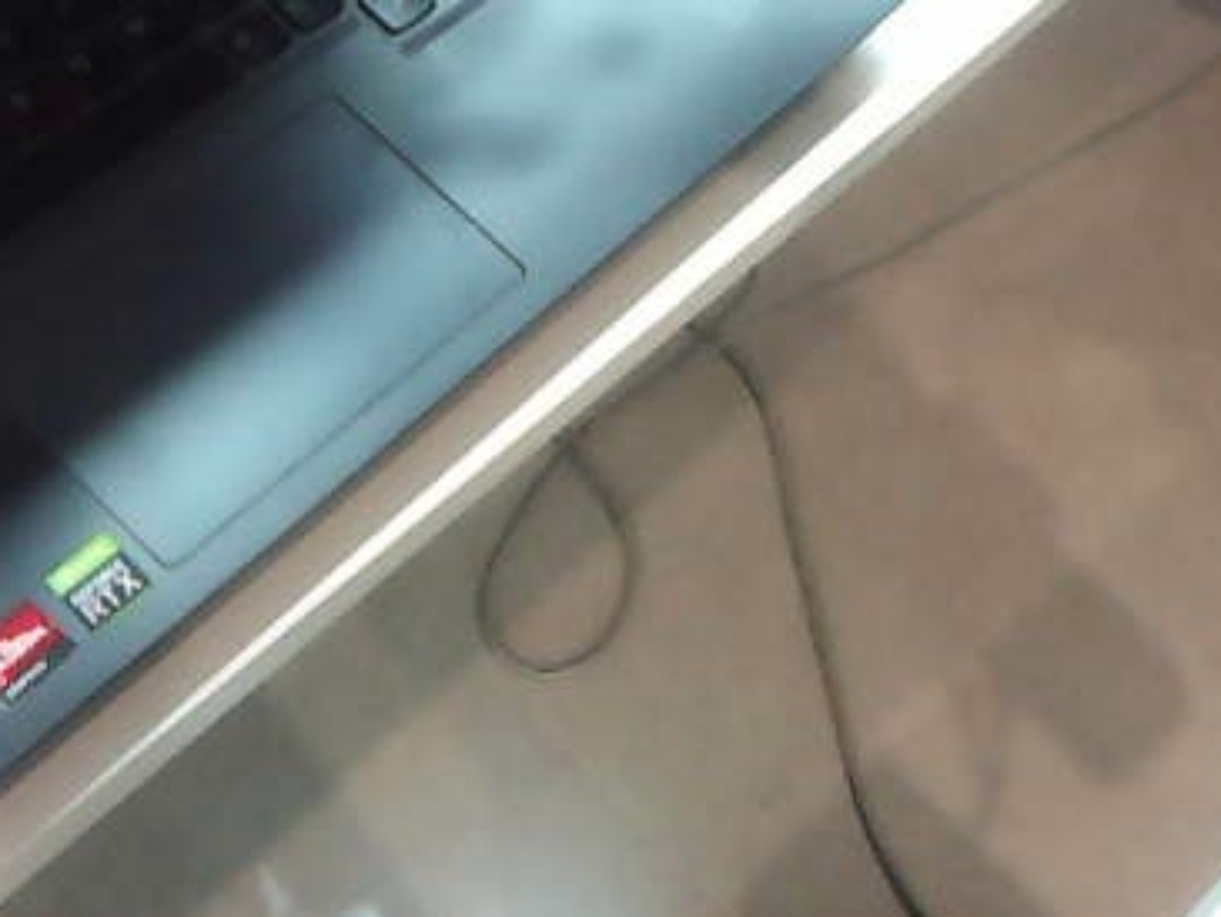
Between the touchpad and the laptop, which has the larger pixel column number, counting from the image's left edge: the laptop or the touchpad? the touchpad
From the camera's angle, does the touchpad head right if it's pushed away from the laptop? yes
